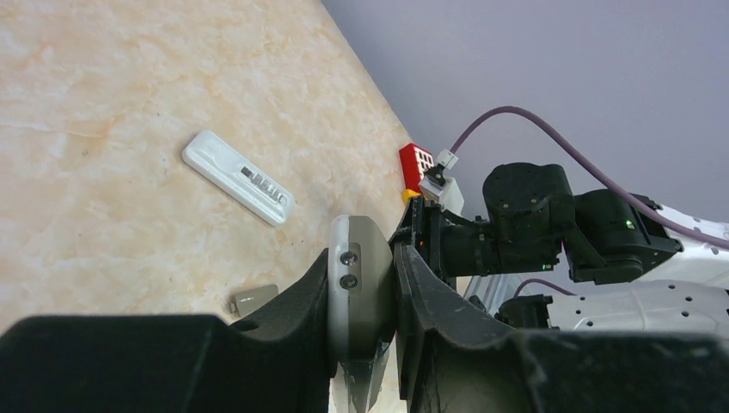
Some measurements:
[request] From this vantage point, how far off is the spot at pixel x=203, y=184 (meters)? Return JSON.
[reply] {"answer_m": 0.396}
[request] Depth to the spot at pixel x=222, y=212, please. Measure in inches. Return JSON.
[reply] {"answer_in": 15.7}
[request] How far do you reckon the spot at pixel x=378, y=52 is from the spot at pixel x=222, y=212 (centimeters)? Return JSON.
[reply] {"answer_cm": 55.5}
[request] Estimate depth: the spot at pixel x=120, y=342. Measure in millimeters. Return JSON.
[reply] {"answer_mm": 31}
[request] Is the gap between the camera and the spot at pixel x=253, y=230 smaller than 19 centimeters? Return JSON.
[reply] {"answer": false}
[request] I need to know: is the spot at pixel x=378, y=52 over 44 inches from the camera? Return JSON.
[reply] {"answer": false}
